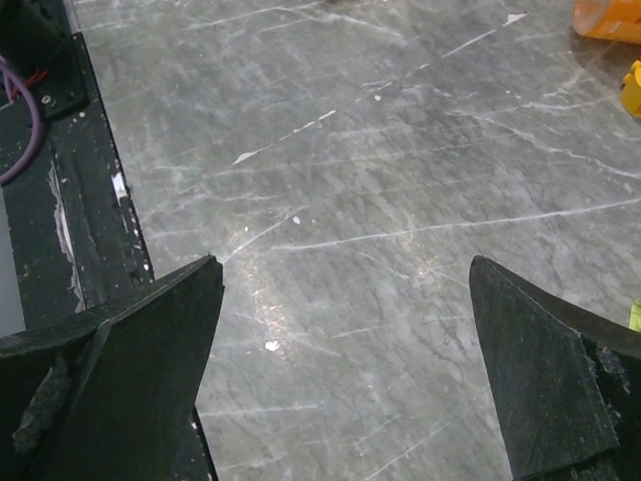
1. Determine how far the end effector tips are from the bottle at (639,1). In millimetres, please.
355 mm.
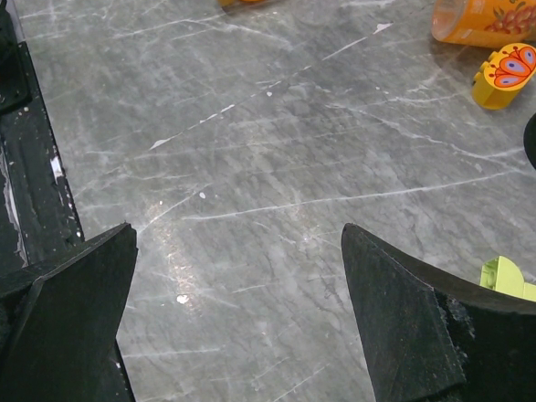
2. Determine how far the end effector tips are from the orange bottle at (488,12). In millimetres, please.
357 mm.
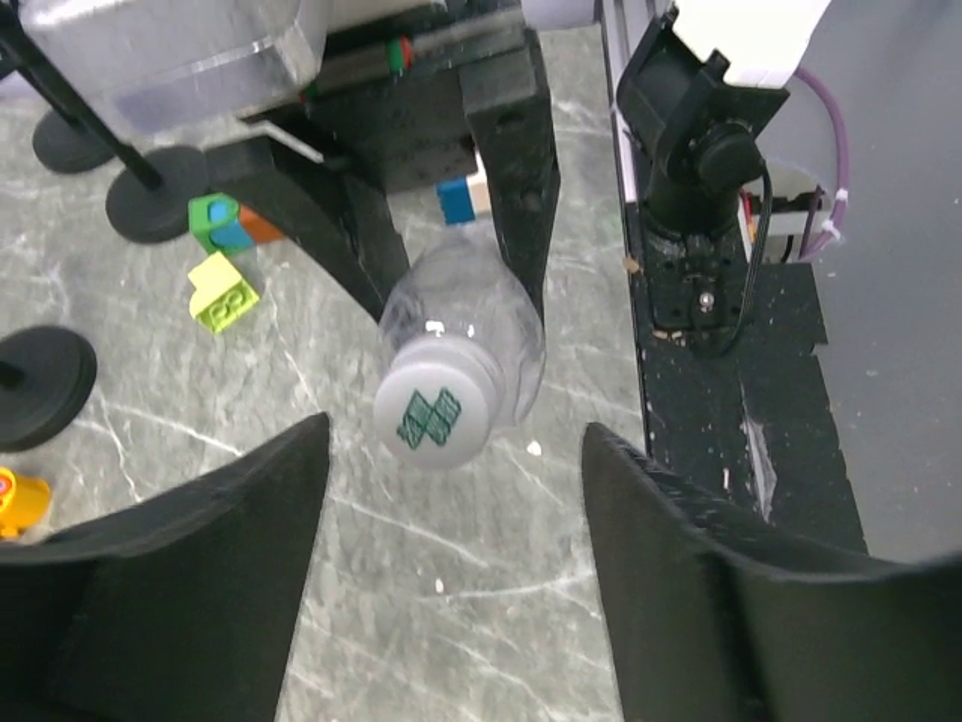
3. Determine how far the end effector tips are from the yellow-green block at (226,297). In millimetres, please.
373 mm.
